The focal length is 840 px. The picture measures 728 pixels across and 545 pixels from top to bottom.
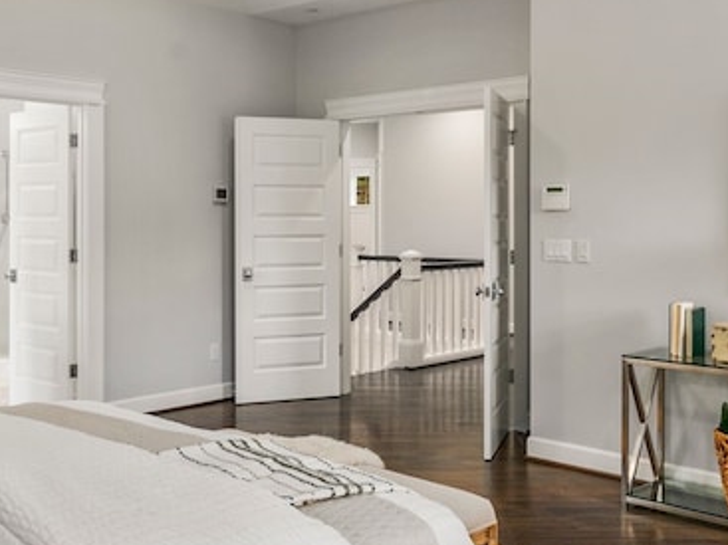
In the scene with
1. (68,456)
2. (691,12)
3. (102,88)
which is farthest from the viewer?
(102,88)

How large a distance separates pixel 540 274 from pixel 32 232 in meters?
3.39

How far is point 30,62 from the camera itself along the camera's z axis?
5.01 meters

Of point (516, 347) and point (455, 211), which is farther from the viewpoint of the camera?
point (455, 211)

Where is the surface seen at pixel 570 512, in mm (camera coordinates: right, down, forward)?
(922, 1071, 3838)

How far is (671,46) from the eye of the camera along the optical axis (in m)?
4.11

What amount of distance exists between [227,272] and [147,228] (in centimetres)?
76

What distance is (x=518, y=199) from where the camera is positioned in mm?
5480

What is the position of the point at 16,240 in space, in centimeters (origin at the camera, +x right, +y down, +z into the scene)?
(-241, -22, 581)

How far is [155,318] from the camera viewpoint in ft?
18.9

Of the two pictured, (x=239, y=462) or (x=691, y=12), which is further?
(x=691, y=12)

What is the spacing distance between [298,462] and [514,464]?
2561 millimetres

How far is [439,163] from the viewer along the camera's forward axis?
10532mm

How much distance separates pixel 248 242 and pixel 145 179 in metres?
0.86

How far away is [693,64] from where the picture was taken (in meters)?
4.04

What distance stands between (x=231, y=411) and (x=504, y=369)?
1.95 meters

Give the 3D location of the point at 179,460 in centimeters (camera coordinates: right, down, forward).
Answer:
(-49, 50, 227)

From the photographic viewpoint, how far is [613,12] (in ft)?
14.1

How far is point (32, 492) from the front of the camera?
1872 mm

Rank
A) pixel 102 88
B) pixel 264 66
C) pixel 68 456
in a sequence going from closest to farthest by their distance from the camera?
pixel 68 456, pixel 102 88, pixel 264 66

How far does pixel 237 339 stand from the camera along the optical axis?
602 cm

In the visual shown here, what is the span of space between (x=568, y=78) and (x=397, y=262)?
3.71 meters

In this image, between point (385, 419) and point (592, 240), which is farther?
point (385, 419)
